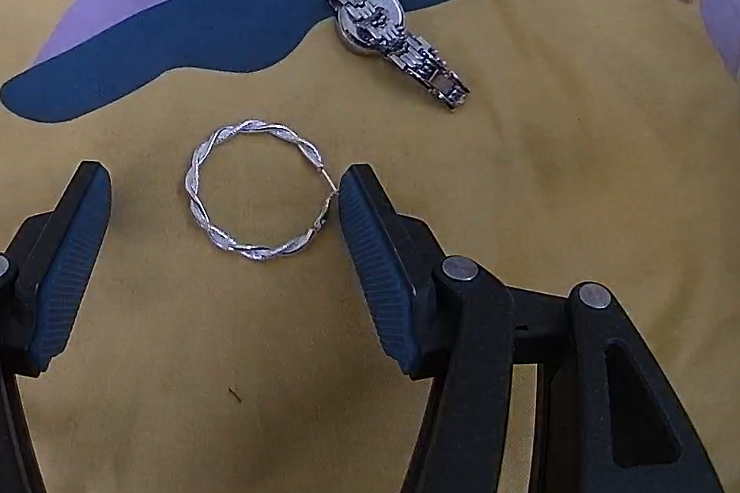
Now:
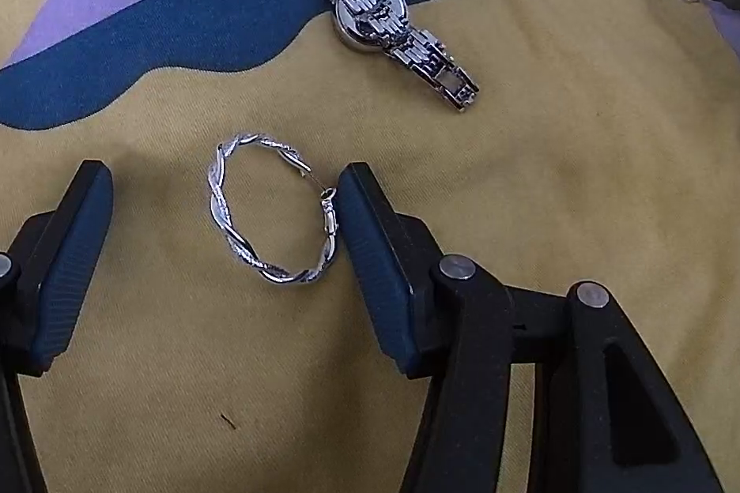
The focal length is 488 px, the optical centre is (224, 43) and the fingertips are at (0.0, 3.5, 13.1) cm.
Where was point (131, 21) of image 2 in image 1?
[151, 24]
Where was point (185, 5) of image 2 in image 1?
[200, 10]
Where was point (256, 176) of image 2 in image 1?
[261, 171]
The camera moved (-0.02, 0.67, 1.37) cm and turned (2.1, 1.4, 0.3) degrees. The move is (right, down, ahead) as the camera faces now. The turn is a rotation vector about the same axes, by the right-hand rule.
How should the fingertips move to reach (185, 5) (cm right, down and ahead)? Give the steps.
Same point in image 1: (200, 10)
Lens distortion: small
With the camera's turn undone = (200, 10) rotated by (-2.1, -1.4, -0.3) degrees = (188, 28)
Disparity in y = 28 - 5 = 23 px
Pixels from centre = 28 - 43 = -15 px
Depth = (focal length · move down - pixels from centre · move ahead) / disparity = (488 · 0.67 - (-15) · 1.37) / 23 = (326.96 - (-20.55)) / 23 = 347.51 / 23 = 15.1 cm
Right of the camera = (x - centre x) · depth / focal length = (185 - 224) · 15.1 / 488 = -1.2 cm
Down from the camera = (y - centre y) · depth / focal length = (5 - 43) · 15.1 / 488 = -1.2 cm
Offset = (right, down, depth) - fingertips = (-1.2, -1.2, 15.1) - (0.0, 3.5, 13.1) = (-1.2, -4.7, 2.0) cm
Would the fingertips close on that exact spot? no
